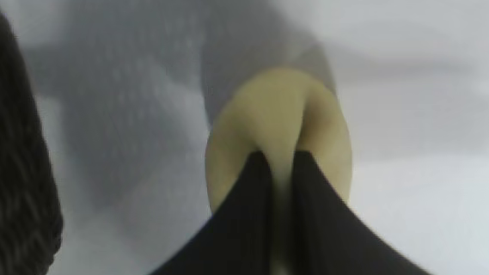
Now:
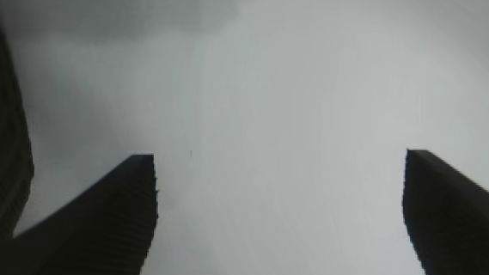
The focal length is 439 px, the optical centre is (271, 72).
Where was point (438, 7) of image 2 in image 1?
out of view
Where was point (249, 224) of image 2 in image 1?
out of view
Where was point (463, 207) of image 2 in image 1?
on the gripper
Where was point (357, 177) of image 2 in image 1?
out of view
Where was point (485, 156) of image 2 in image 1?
out of view
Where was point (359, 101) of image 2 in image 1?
out of view
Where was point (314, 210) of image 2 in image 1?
out of view
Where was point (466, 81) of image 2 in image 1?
out of view
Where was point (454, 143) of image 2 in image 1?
out of view
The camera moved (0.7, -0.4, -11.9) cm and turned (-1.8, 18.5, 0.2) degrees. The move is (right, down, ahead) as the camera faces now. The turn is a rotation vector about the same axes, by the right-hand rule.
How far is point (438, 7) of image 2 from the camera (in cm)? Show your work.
Same point in image 1: out of view, so can't triangulate
Depth ≈ 28.9 cm
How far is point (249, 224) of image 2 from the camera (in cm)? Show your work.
Same point in image 1: out of view, so can't triangulate
Depth ≈ 30.7 cm
